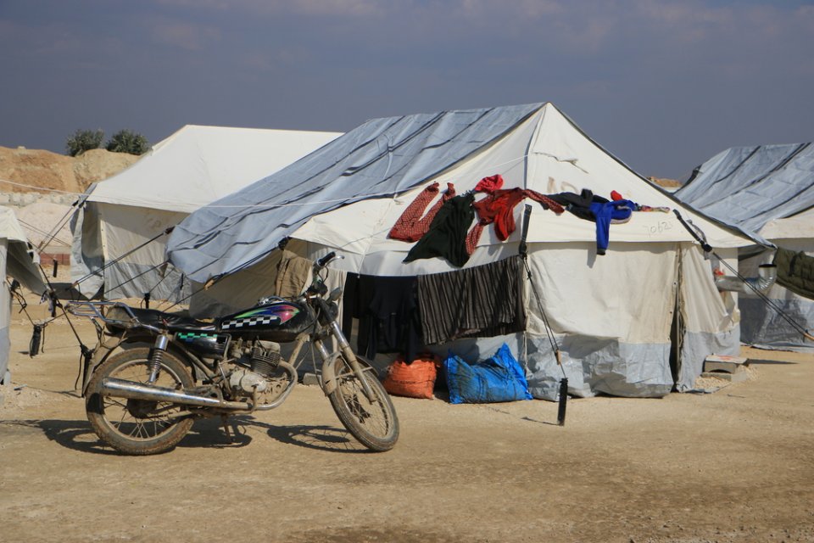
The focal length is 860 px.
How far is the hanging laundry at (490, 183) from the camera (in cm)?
907.0
